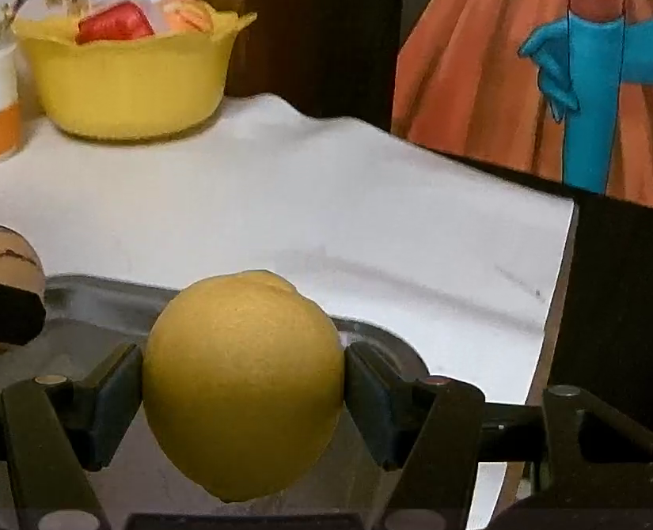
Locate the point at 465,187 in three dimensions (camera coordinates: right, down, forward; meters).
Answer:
(0.108, -0.058, 0.450)

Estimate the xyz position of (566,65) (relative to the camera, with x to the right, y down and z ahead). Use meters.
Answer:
(0.295, -0.230, 0.643)

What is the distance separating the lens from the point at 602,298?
0.760 metres

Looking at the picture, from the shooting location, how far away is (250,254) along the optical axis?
0.339m

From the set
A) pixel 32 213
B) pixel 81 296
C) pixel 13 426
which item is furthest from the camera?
pixel 32 213

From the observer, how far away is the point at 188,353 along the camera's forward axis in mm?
120

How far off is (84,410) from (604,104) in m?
0.702

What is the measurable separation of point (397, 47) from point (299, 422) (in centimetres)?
67.4

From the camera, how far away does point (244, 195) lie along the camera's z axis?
403 mm

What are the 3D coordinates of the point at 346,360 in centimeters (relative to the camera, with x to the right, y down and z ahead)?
(0.5, 2.1, 13.3)

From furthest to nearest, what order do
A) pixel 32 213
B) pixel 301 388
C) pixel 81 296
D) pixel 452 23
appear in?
1. pixel 452 23
2. pixel 32 213
3. pixel 81 296
4. pixel 301 388

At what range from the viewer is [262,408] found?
119 millimetres

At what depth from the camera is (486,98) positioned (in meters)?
0.703

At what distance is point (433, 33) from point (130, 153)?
0.426 m

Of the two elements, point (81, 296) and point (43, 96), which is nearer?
point (81, 296)

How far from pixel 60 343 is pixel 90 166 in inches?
8.64

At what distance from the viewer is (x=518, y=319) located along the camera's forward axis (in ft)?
0.988

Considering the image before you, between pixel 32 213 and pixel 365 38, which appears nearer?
pixel 32 213

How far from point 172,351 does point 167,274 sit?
0.198 m

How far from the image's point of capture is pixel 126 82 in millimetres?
409

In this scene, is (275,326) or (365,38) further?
(365,38)

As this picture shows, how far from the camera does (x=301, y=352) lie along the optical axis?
124mm

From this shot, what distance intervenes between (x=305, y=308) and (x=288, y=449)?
3.1 centimetres
